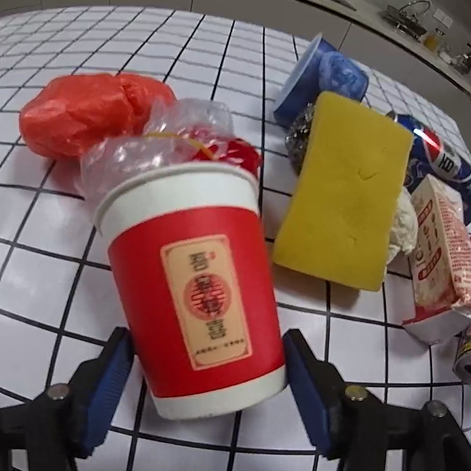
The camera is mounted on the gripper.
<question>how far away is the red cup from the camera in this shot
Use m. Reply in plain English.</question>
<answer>The red cup sits about 0.094 meters away.</answer>
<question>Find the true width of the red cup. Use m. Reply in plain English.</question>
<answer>About 0.055 meters across.</answer>
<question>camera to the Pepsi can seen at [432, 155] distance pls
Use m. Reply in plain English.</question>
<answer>The Pepsi can seen at [432, 155] sits about 0.164 meters away.</answer>
